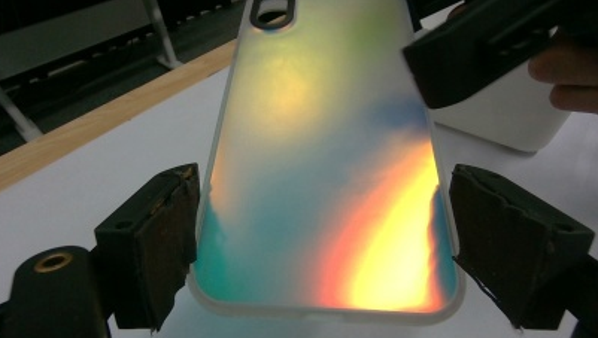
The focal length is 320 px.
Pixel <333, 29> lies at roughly 14.8cm from the camera.
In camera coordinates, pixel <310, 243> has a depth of 9.3cm.
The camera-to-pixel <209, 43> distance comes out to 199.7cm.
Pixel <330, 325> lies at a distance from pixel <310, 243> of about 13.5cm.
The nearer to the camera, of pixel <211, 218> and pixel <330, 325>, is pixel <211, 218>.
